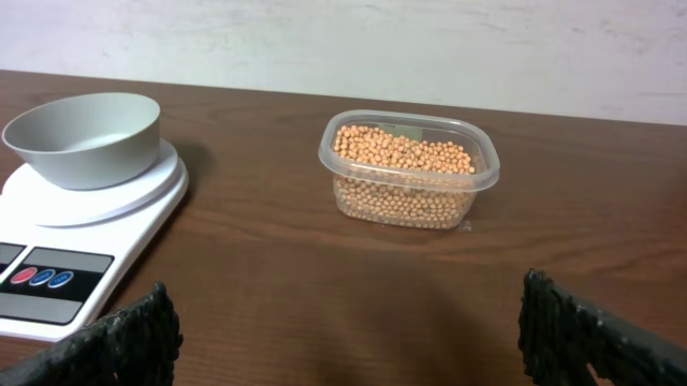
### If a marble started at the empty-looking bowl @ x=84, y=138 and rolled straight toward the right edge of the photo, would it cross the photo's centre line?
yes

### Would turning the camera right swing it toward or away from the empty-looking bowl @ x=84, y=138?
away from

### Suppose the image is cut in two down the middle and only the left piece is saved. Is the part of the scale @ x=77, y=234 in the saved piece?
yes

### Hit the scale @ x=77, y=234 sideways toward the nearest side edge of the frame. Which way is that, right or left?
left

